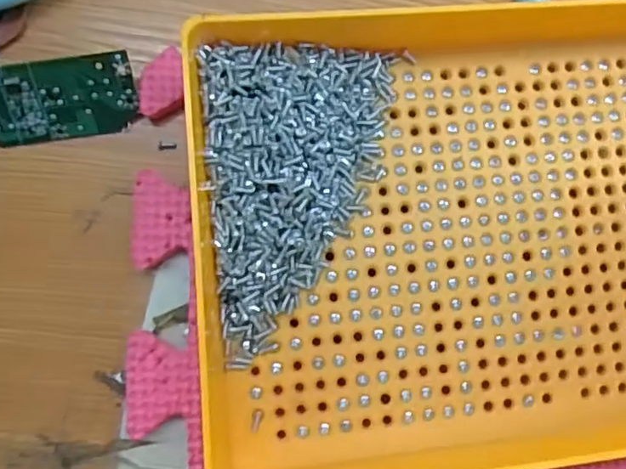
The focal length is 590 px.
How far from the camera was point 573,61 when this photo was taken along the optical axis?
0.696 ft

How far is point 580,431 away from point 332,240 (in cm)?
10.8

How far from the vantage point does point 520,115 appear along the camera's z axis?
21.0 centimetres

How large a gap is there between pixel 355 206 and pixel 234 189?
0.04 meters

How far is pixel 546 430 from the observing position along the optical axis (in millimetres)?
200

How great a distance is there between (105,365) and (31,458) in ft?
0.13

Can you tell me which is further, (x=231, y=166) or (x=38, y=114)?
(x=38, y=114)

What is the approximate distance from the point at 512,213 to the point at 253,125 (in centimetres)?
9.6

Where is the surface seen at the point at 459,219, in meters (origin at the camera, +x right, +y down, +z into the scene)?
(0.054, -0.006, 0.206)

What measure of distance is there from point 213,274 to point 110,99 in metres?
0.08

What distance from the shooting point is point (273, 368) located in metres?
0.20

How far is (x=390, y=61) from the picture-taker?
0.689 ft

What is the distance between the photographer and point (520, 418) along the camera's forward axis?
20.0 cm

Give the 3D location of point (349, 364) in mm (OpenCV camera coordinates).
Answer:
(14, 43, 202)

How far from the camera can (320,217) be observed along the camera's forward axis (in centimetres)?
20.1

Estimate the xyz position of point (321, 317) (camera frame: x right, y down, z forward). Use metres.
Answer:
(0.004, 0.027, 0.203)

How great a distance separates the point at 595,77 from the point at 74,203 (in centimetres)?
20.2

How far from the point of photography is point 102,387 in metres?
0.22

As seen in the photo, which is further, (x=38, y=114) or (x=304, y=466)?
(x=38, y=114)

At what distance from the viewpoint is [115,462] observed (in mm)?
220

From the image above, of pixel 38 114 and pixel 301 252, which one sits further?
pixel 38 114
